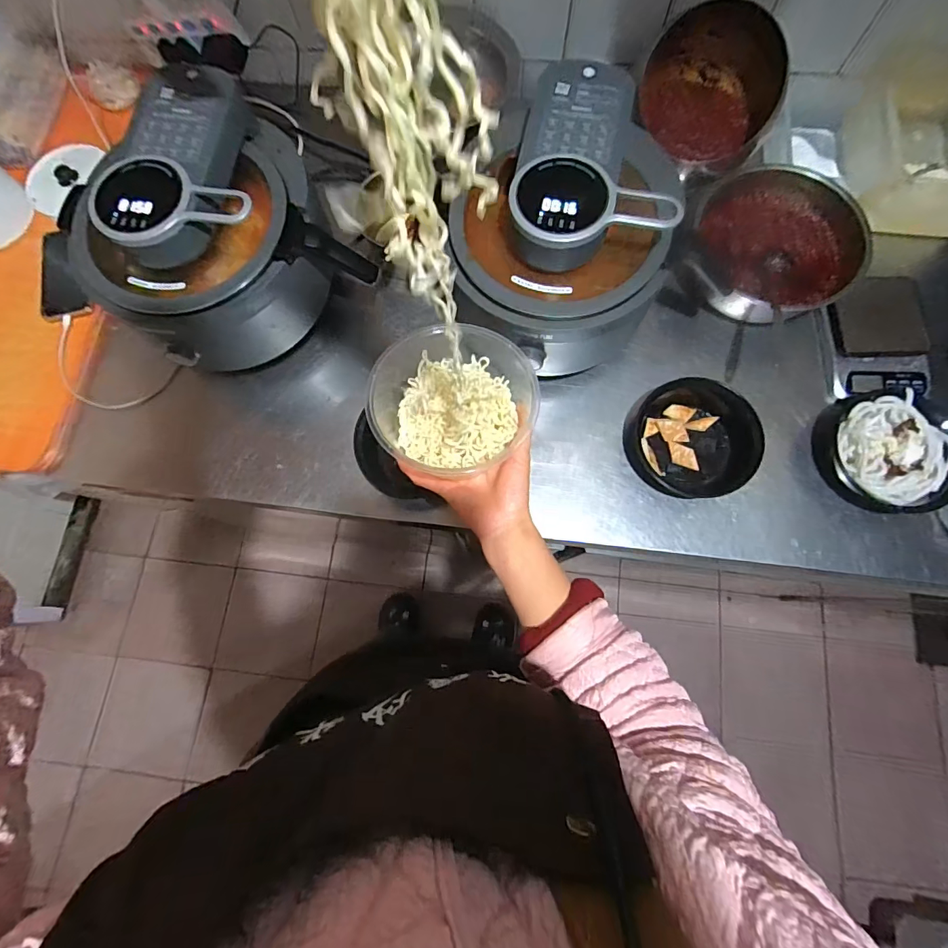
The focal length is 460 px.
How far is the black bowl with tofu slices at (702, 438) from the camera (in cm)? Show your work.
Opposite edges: (622, 438), (764, 438)
Real size ≈ 20.5 cm
Size in pixels = 764 - 622 = 142 px
Depth = focal length · real size / size in pixels = 460 · 20.5 / 142 = 66.4 cm
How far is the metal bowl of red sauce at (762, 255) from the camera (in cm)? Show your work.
Opposite edges: (678, 245), (872, 245)
Real size ≈ 29.0 cm
Size in pixels = 872 - 678 = 194 px
Depth = focal length · real size / size in pixels = 460 · 29.0 / 194 = 68.8 cm
